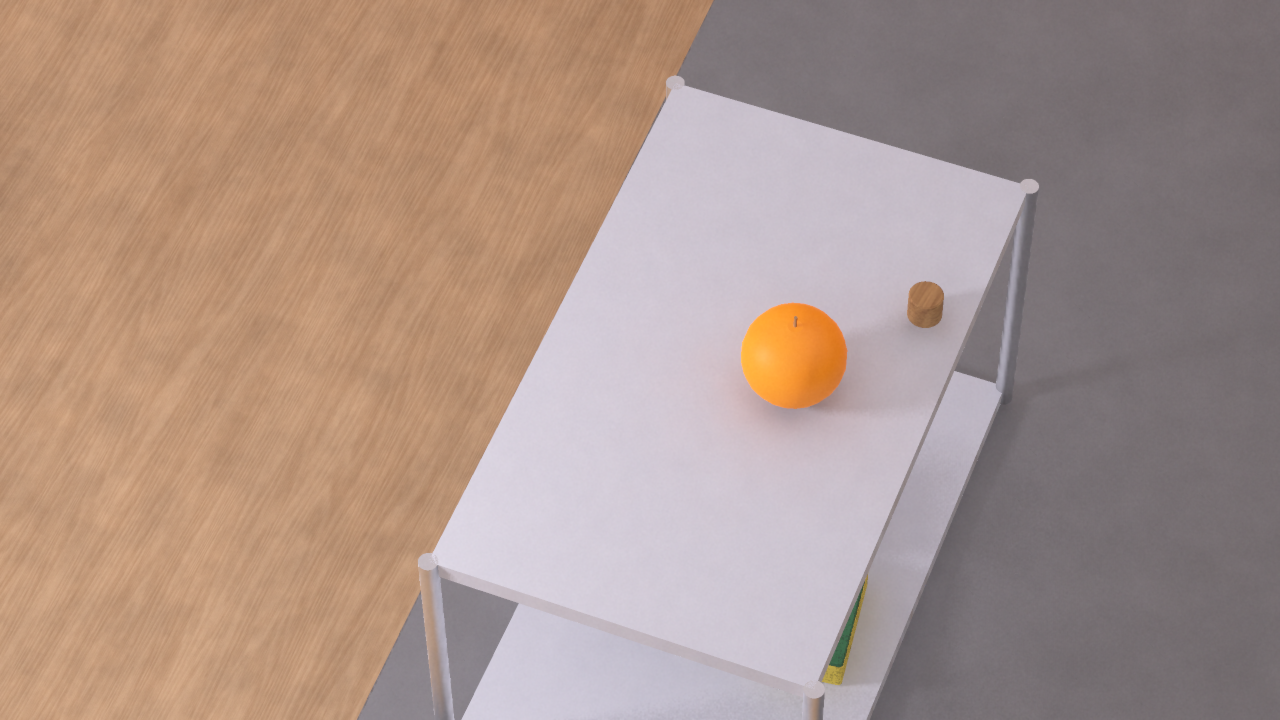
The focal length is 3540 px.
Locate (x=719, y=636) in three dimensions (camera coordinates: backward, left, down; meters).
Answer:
(-2.489, -0.056, 0.194)

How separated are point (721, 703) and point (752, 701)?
24 mm

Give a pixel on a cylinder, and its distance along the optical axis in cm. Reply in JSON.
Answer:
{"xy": [925, 304], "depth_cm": 263.2}

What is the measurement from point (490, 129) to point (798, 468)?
1.467 m

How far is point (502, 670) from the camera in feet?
9.120

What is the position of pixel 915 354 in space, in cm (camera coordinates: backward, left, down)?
(-263.6, -20.5, -0.4)

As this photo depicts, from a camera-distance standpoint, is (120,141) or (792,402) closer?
(792,402)

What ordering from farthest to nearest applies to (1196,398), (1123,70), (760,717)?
1. (1123,70)
2. (1196,398)
3. (760,717)

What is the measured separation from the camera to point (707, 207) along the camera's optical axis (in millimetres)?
2722

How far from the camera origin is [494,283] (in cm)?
384.3

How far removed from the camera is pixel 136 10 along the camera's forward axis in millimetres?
4087

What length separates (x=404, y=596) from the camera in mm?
3602

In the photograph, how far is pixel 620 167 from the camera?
12.923ft

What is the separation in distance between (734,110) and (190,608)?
1071 millimetres

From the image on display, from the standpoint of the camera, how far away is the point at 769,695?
2764 mm

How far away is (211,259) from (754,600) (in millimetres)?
1492

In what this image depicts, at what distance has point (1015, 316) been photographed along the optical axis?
2.852 meters

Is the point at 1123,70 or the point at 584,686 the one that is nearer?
the point at 584,686
